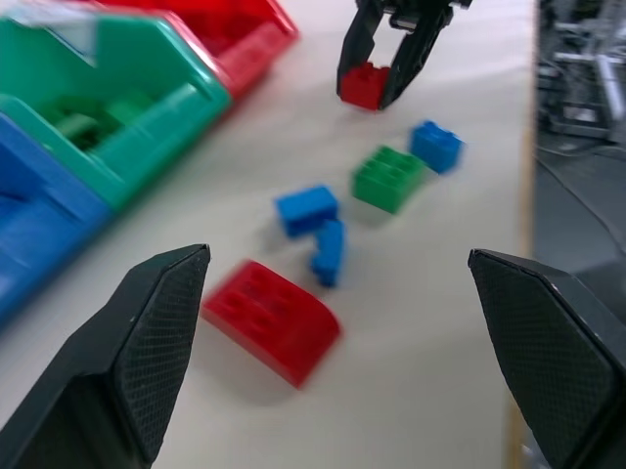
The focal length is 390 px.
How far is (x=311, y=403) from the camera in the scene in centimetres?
14.7

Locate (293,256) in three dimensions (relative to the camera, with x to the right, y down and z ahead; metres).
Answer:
(-0.010, 0.011, 0.202)

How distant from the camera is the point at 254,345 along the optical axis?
0.155m

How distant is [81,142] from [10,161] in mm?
75

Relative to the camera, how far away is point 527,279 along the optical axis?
7.8cm

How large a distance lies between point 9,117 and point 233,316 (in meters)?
0.143

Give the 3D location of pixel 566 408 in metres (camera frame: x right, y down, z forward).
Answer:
(0.043, 0.030, 0.065)

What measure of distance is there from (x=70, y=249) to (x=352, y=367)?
143 mm

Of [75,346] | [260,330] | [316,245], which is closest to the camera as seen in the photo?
[75,346]

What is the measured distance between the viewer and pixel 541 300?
0.240ft

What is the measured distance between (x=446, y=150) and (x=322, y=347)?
146 mm

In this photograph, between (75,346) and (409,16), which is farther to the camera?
(409,16)

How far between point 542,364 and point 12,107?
0.762ft

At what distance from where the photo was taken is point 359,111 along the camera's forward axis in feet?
0.932

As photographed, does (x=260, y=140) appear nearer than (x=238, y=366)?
No

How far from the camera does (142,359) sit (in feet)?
0.208

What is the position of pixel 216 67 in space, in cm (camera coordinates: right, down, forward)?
(-6.9, -12.0, 27.4)

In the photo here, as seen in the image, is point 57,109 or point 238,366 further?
point 57,109

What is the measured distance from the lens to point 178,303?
7.9 cm

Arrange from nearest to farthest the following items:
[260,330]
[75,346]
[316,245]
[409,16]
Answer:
1. [75,346]
2. [260,330]
3. [316,245]
4. [409,16]

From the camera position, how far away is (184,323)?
0.083m

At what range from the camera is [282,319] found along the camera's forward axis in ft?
0.522

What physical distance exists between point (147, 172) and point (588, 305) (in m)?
0.218
